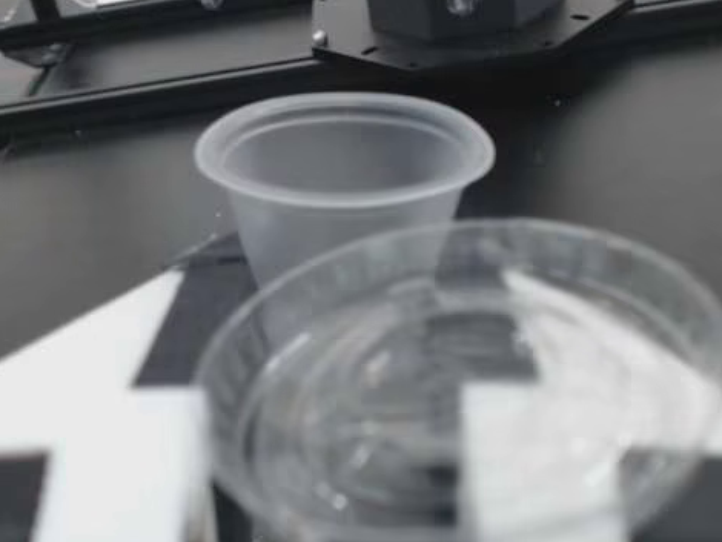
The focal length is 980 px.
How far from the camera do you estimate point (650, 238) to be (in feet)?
1.43

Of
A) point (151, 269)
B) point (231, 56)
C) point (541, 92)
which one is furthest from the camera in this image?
point (231, 56)

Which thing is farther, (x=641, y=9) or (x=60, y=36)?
(x=60, y=36)

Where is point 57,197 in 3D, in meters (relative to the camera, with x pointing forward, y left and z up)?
(0.571, 0.179, 0.043)

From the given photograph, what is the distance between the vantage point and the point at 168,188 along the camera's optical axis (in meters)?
0.56

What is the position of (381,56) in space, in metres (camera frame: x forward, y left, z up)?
(0.598, -0.013, 0.132)

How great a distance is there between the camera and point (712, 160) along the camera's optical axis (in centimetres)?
48.5

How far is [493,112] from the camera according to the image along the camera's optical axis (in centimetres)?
57.0

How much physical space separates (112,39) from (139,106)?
0.572ft

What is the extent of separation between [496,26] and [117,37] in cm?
34.8

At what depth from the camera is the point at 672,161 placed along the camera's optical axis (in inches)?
19.29

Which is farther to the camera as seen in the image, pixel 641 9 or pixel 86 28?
pixel 86 28

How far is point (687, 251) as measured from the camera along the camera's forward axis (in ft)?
1.40

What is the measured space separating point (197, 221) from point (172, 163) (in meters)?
0.08

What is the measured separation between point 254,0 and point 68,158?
0.816ft

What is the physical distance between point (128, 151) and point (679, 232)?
13.35 inches

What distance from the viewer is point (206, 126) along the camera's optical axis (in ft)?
2.04

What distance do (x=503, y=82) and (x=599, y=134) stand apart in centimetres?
8.8

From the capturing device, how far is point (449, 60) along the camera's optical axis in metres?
0.57

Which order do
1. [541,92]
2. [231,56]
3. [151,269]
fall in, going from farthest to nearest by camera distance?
[231,56], [541,92], [151,269]

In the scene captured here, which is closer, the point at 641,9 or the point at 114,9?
the point at 641,9

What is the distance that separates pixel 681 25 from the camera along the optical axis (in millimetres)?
606

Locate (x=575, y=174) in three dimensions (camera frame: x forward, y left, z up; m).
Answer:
(0.496, -0.108, 0.049)
